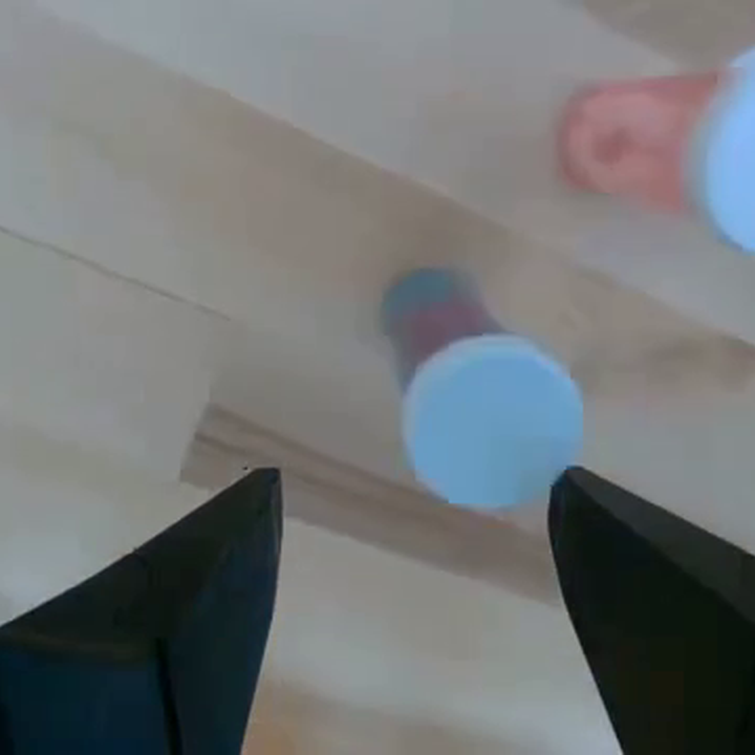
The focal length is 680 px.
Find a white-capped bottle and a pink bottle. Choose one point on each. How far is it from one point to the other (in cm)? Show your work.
White-capped bottle: at (485, 410), depth ≈ 9.9 cm
Pink bottle: at (747, 137), depth ≈ 8.8 cm
Offset across the image ≈ 4.9 cm
Depth offset = 9.9 − 8.8 = 1.1 cm
Distance = √(offset across the image² + depth offset²) = √(4.9² + 1.1²) = 5.0 cm
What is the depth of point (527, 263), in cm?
15.5
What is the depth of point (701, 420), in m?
0.174
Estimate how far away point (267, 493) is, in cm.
9.5
